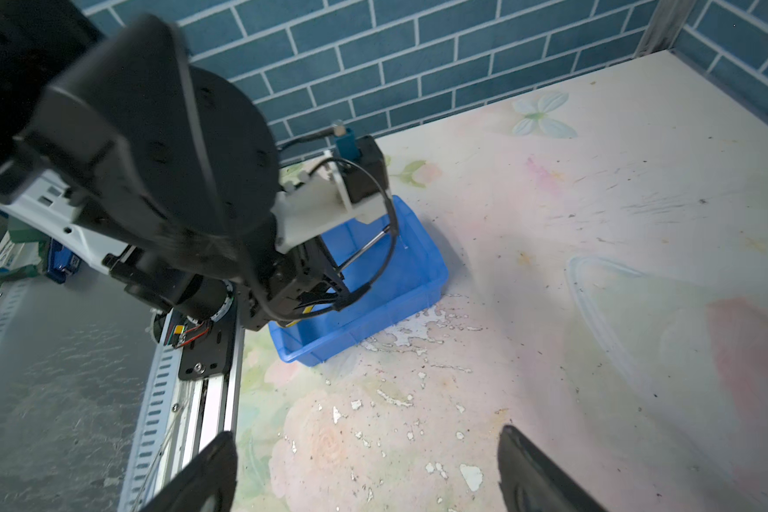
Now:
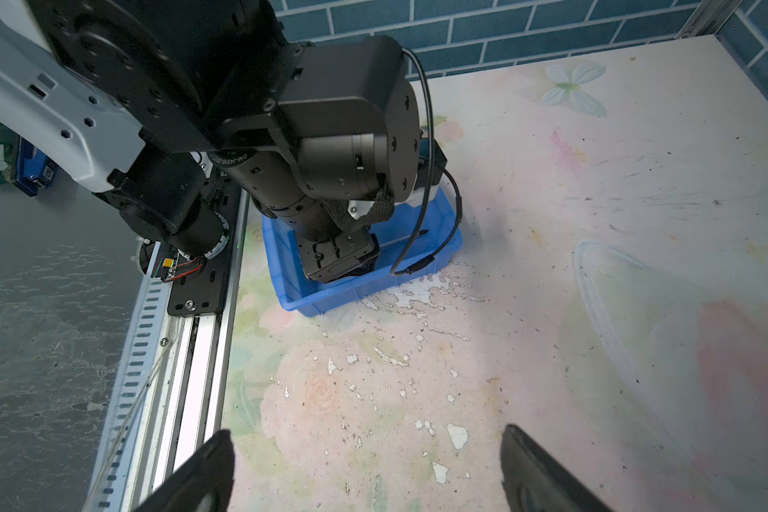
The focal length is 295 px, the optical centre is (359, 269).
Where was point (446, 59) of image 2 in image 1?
[421, 110]
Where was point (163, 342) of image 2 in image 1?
[175, 408]
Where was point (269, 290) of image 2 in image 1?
[271, 344]
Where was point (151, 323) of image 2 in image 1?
[164, 390]
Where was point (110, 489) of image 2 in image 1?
out of view
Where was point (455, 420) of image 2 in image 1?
[467, 459]
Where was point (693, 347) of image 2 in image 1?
[708, 351]
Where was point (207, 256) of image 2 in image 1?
[213, 318]
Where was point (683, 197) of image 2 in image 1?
[667, 200]
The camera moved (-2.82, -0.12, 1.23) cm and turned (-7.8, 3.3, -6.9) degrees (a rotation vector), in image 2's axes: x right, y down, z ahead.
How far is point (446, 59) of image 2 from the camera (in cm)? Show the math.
Match in image 1: (421, 110)
Lens distortion: small, but non-square pixels can throw off triangulation
Depth ≈ 51.8 cm
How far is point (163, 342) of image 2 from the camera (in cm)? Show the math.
Match in image 1: (175, 408)
Lens distortion: small, but non-square pixels can throw off triangulation
Depth ≈ 35.6 cm
